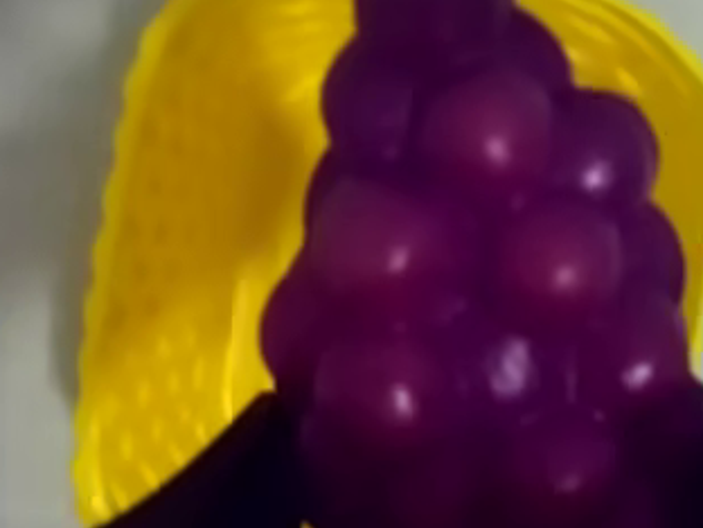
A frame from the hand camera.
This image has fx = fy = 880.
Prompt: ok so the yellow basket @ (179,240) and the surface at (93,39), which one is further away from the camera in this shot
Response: Of the two, the yellow basket @ (179,240) and the surface at (93,39), the farther is the surface at (93,39).

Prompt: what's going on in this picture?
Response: a shiny purple bunch of toy-looking grapes is in front of a yellow basket on a pale surface, with dark gripper fingers at the bottom.

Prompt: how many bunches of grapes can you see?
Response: just one

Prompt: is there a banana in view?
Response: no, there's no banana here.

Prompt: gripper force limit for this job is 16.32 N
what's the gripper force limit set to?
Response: 16.32 N

